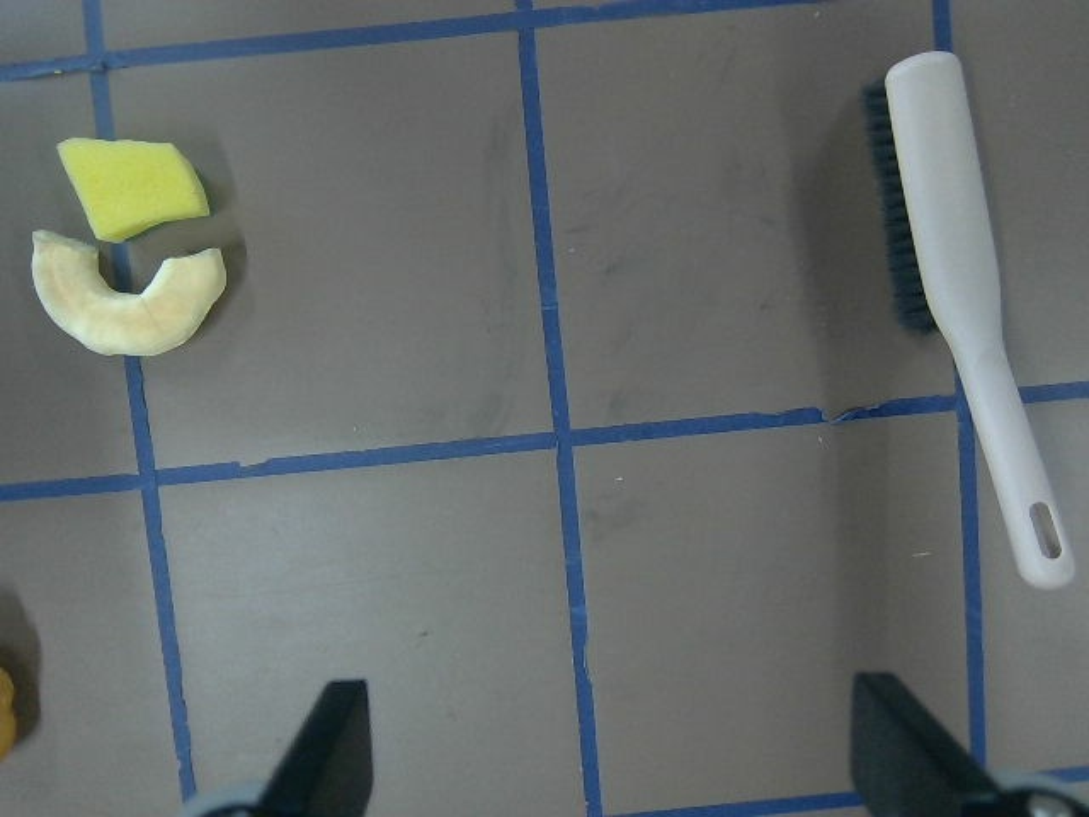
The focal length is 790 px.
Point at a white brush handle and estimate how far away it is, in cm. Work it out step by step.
Location: (928, 97)
Edge pixels: (915, 57), (1034, 583)
Span in the image = sqrt((1034 - 915)^2 + (583 - 57)^2) = 539 px
Physical span: about 27.1 cm
Distance = focal length * physical span / span in the image = 790 * 27.1 / 539 = 39.7 cm
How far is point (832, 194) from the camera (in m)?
0.452
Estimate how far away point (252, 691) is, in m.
0.475
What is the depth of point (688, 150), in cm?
44.9
